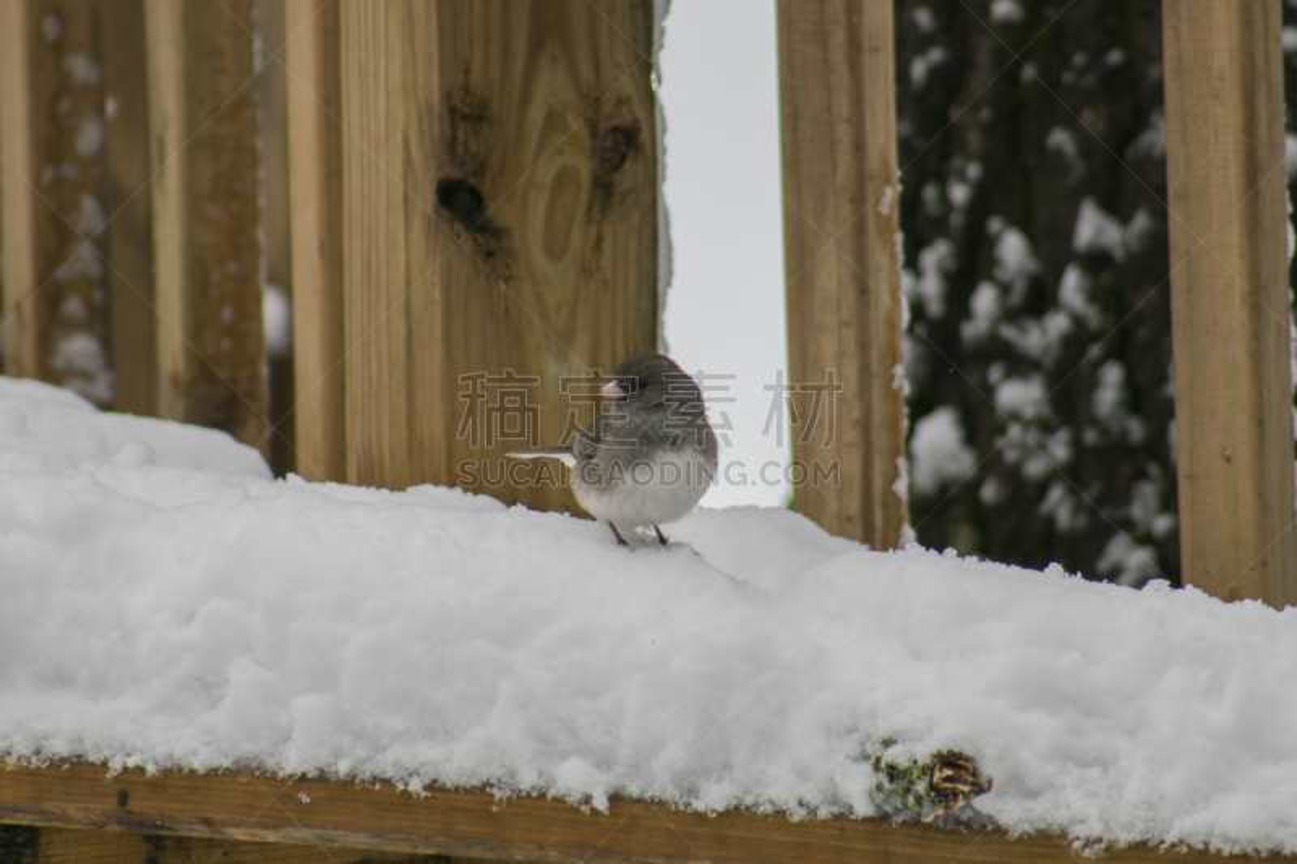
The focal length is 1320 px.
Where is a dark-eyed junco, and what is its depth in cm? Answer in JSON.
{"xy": [642, 448], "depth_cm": 61.4}
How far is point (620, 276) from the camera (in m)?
0.61
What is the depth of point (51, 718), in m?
0.45
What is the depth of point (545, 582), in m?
0.48
